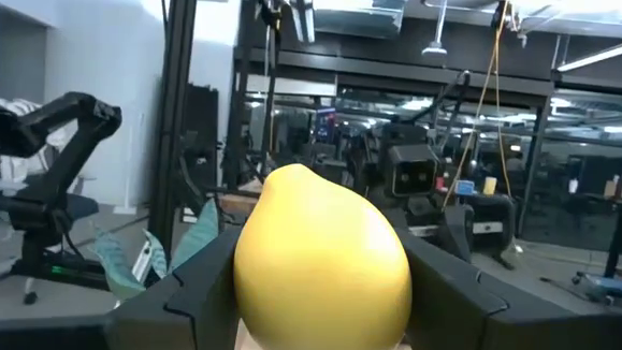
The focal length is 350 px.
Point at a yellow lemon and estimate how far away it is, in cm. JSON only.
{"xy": [324, 280], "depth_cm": 7.3}
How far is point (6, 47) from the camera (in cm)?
268.2
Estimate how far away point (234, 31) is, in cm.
354.8
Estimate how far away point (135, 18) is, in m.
2.994
